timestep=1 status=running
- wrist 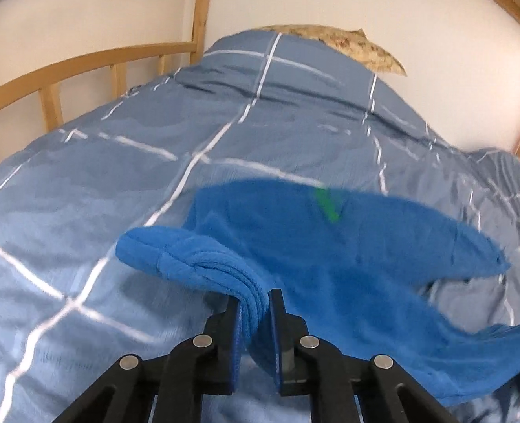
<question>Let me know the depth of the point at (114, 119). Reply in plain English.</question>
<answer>In camera coordinates, the point at (114, 119) has a depth of 45.0 cm.</answer>
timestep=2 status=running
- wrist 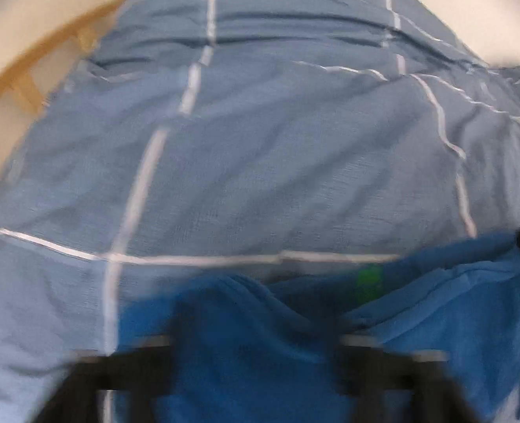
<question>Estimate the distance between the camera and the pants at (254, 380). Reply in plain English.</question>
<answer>The distance between the lens and the pants at (254, 380) is 10.5 cm.</answer>
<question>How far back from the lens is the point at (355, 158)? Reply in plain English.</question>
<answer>From the lens, the point at (355, 158) is about 19.6 cm away.</answer>
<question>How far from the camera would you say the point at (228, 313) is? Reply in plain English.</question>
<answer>The point at (228, 313) has a depth from the camera of 11.9 cm.</answer>
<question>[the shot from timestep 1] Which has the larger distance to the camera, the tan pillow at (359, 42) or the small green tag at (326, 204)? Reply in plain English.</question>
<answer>Comparing the tan pillow at (359, 42) with the small green tag at (326, 204), the object at greater depth is the tan pillow.</answer>
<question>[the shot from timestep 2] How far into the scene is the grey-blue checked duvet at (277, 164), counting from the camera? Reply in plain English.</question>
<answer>The grey-blue checked duvet at (277, 164) is at a depth of 20.1 cm.</answer>
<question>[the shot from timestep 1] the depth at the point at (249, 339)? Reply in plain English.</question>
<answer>The distance between the lens and the point at (249, 339) is 10.5 cm.</answer>
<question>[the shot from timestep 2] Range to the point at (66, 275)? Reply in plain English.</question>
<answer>In camera coordinates, the point at (66, 275) has a depth of 17.0 cm.</answer>
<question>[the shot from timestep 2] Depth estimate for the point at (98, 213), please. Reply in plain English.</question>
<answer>In camera coordinates, the point at (98, 213) has a depth of 19.4 cm.</answer>
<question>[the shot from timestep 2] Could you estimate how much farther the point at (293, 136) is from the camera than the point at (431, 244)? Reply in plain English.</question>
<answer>The distance from the camera to the point at (293, 136) exceeds that to the point at (431, 244) by 4.9 cm.</answer>
